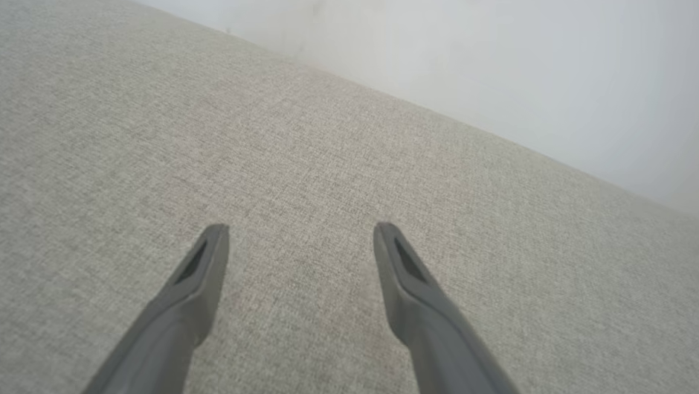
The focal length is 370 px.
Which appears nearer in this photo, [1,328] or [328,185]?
[1,328]

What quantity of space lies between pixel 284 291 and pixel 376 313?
0.03m

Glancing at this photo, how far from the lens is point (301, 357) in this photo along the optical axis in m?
0.11

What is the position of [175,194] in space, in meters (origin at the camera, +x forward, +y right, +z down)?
(0.137, -0.068, -0.001)

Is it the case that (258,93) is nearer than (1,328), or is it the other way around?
(1,328)

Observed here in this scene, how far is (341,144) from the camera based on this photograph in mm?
198

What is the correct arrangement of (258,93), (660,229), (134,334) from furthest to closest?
(660,229), (258,93), (134,334)

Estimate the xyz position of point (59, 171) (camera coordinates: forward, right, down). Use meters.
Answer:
(0.128, -0.111, -0.010)

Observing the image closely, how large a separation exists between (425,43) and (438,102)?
6.9 cm

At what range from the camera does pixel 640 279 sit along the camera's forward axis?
0.19 meters

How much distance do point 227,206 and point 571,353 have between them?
14.0 cm

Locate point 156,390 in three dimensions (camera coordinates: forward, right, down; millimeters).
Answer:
(60, -33, 34)

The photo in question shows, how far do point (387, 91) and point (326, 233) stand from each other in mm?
343

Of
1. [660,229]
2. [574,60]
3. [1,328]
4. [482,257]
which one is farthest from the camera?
[574,60]

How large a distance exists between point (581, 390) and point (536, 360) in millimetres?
17

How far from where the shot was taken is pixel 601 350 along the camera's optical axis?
0.15m

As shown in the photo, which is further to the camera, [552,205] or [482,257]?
[552,205]

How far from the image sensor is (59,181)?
0.12m

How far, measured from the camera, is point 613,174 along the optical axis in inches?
16.99

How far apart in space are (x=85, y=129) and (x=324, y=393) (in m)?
0.14

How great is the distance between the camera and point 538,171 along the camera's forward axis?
0.25 meters

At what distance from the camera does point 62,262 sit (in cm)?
10.5

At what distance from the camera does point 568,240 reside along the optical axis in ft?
0.64
